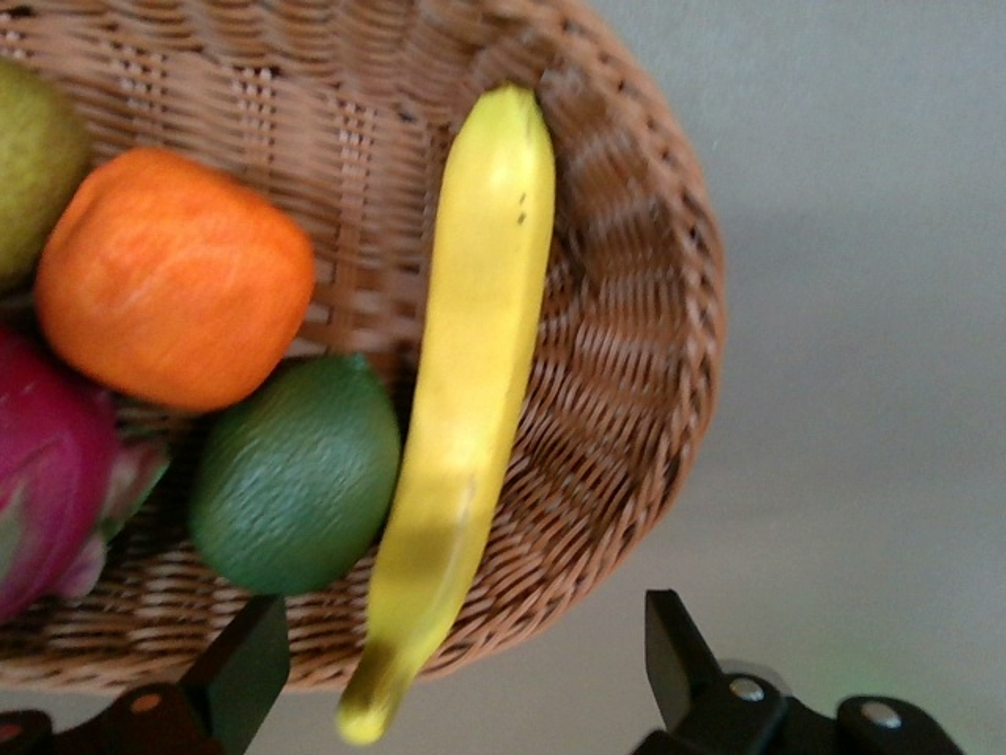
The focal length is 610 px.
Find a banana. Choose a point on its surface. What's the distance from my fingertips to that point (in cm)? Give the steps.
Where the fingertips would meet: pixel (466, 601), depth ~ 16.4 cm
Banana: pixel (497, 189), depth ~ 17.9 cm
Forward = object depth - fingertip depth = 17.9 - 16.4 = 1.5 cm
Right of the fingertips ~ 0.8 cm
Down from the fingertips ~ -11.6 cm
Total distance = sqrt(forward**2 + right**2 + down**2) = sqrt(1.5**2 + 0.8**2 + (-11.6)**2) = 11.7 cm
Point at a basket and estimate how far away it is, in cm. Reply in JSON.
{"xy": [330, 103], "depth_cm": 20.4}
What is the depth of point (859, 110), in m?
0.264
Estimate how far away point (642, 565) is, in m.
0.309
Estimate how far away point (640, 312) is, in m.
0.213
